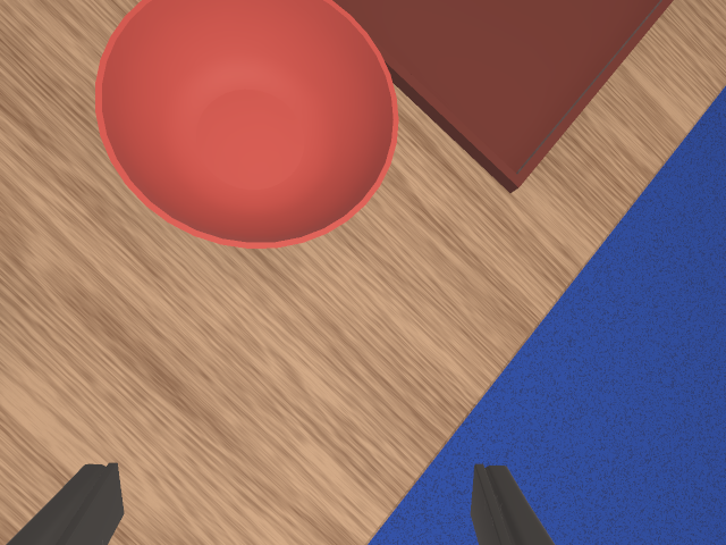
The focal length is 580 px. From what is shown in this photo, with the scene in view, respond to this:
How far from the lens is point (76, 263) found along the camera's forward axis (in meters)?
0.305

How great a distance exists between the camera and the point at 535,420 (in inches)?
47.08

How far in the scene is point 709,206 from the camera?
55.21 inches

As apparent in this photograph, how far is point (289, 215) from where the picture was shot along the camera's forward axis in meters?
0.322

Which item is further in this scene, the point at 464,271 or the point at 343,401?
the point at 464,271

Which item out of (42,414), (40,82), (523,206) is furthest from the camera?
(523,206)

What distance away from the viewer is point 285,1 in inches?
12.57

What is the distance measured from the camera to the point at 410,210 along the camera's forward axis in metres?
0.356

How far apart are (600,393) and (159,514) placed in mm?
1136

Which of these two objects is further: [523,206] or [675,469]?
[675,469]

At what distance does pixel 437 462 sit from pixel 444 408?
0.851 m

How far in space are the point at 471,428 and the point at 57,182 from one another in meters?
0.997

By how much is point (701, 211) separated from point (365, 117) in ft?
4.388

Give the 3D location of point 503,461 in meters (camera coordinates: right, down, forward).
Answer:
(0.280, 0.377, 1.163)

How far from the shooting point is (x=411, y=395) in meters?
0.334

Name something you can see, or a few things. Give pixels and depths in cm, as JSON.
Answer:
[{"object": "bowl", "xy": [247, 116], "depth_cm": 33.8}]

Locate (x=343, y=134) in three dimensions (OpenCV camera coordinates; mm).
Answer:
(-12, -80, 338)

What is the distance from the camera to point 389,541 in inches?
42.65
